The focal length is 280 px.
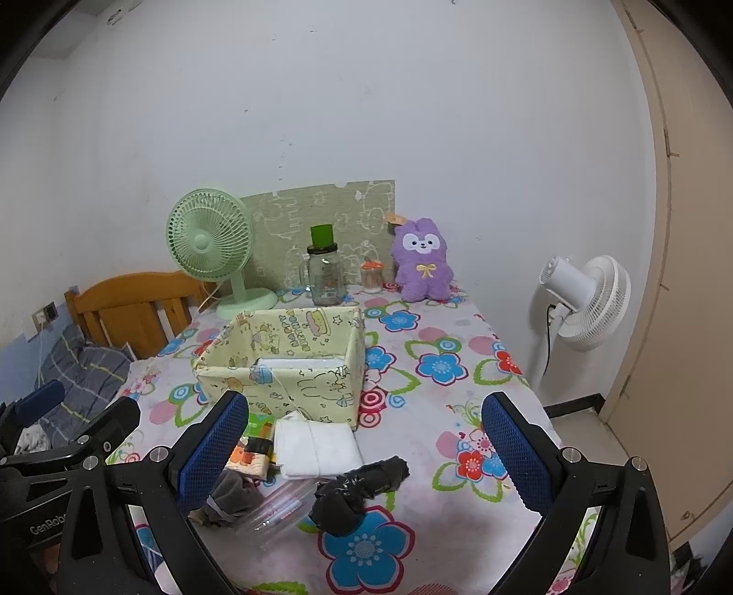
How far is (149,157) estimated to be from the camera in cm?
59.4

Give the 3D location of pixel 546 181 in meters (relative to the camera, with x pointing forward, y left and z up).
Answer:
(0.635, -0.534, 0.390)

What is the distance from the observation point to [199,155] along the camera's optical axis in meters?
0.61

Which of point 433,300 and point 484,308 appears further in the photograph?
point 484,308

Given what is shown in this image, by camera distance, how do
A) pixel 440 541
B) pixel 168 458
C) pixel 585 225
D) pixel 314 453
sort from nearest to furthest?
pixel 168 458 < pixel 440 541 < pixel 314 453 < pixel 585 225

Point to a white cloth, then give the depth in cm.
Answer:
(319, 449), 25.2 cm

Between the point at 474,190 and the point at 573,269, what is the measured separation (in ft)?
1.12

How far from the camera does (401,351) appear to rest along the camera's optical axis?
464 mm

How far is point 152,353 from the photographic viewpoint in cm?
87.0

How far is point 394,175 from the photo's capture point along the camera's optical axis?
2.159 feet

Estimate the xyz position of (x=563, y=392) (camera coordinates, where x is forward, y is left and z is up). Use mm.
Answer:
(993, -884, -353)

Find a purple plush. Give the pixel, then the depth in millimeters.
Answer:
(422, 260), 626 millimeters

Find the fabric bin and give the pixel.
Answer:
(293, 362)

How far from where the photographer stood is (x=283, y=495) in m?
0.22

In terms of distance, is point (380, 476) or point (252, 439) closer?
point (380, 476)

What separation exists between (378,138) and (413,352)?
0.53m

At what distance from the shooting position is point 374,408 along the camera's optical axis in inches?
13.74

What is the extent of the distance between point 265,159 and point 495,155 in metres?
0.62

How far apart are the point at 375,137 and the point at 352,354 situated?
58.2cm

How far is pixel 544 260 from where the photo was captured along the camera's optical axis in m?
0.74
